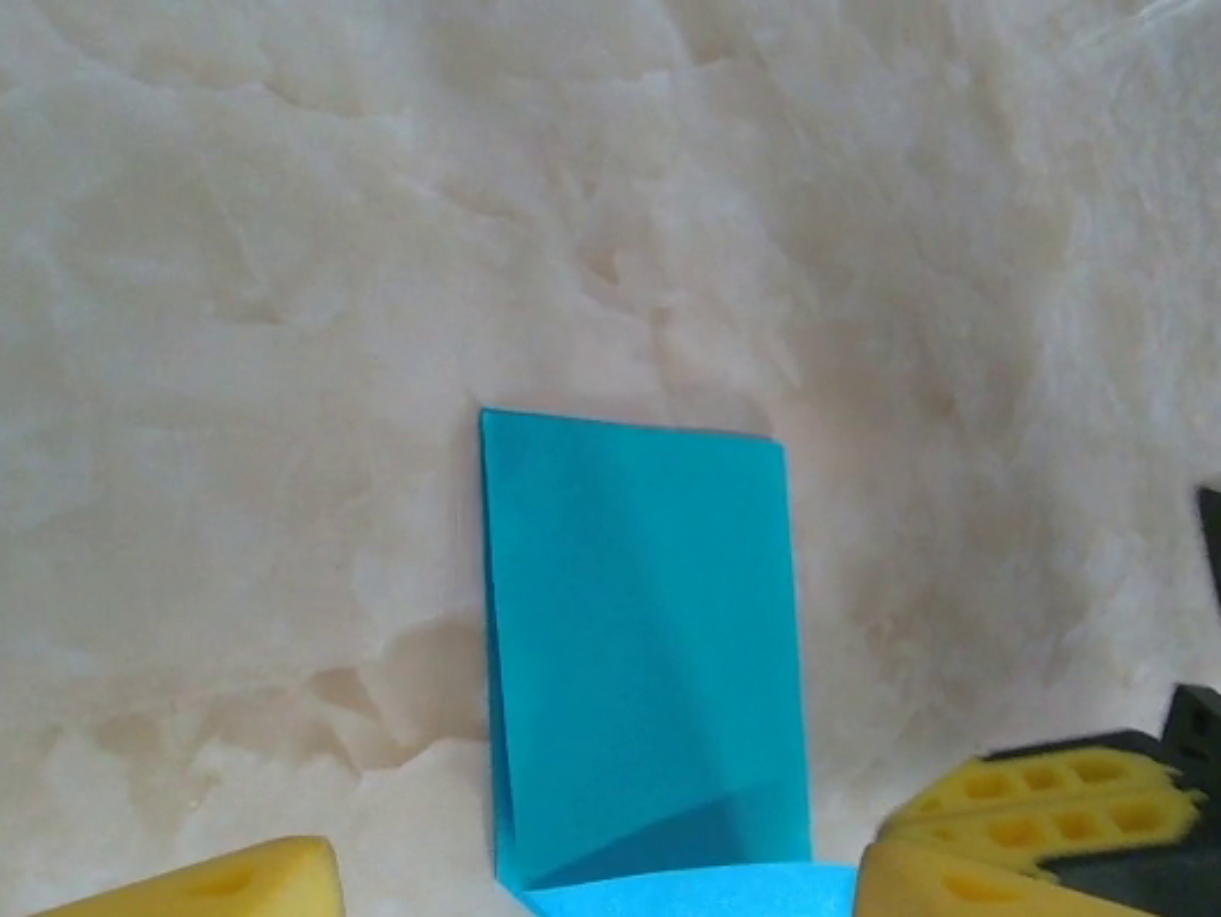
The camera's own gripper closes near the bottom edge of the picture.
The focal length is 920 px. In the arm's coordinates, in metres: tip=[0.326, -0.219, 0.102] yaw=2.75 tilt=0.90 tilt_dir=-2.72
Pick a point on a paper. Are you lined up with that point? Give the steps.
Paper: pixel (648, 744)
Going straight down, the gripper lands at: (269, 801)
Error right in the picture ≈ 0.089 m
Error up in the picture ≈ 0.007 m
Picture right, in the arm's axes = (cos(yaw), sin(yaw)) = (cos(2.75), sin(2.75)) = (-0.924, 0.382)
Picture up, in the arm's axes = (-sin(yaw), cos(yaw)) = (-0.382, -0.924)
Move = error right · picture right + error up · picture up = 0.089 · (-0.924, 0.382) + 0.007 · (-0.382, -0.924) = (-0.085, 0.028) m
Goal = tip + move = (0.326, -0.219) + (-0.085, 0.028) = (0.241, -0.191) m
Length of the move = √((-0.085)² + 0.028²) = 0.089 m
Lined up (within 0.02 m)? 0.089 ≥ 0.02, so no
